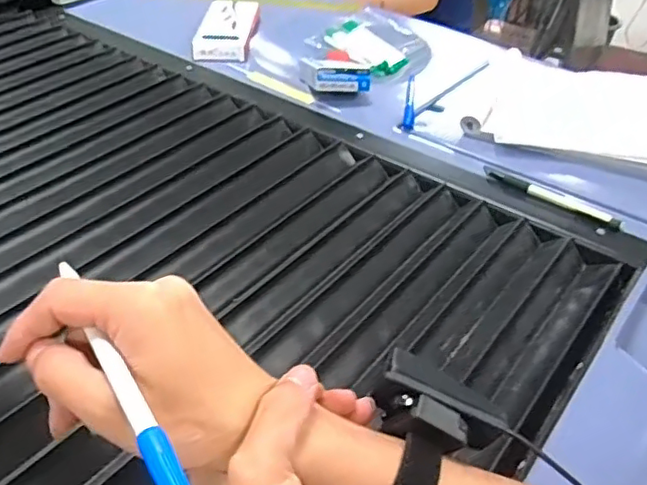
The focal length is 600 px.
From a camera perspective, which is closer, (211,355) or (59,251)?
(211,355)

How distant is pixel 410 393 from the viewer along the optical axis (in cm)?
30.8

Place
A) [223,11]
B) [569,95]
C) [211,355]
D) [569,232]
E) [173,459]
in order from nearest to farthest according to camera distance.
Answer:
[173,459] < [211,355] < [569,232] < [569,95] < [223,11]

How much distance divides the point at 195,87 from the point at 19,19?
0.355 meters

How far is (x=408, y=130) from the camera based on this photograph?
0.705 m

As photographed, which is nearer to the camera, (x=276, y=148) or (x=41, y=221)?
(x=41, y=221)

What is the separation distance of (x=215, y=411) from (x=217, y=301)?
0.237 meters

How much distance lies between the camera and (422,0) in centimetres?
152.8

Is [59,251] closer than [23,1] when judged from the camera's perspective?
Yes

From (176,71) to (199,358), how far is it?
2.048 ft

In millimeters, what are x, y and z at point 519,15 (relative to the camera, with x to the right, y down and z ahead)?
(812, -929, 2585)

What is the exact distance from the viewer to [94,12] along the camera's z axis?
954mm

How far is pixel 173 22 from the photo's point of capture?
919mm

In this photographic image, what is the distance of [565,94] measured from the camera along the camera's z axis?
83.0 cm

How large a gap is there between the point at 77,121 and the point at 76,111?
20 mm

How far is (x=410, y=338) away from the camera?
0.483m

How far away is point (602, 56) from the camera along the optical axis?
243.2cm

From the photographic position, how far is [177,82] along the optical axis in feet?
2.593

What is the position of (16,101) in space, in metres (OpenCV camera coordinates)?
(-0.381, -0.172, 0.765)

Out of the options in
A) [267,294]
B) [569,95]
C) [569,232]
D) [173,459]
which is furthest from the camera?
[569,95]

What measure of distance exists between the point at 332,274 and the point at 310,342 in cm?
8.2

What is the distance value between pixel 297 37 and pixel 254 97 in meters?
0.240

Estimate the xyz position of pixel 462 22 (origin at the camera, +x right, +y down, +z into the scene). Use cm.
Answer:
(36.2, -56.5, 162.2)
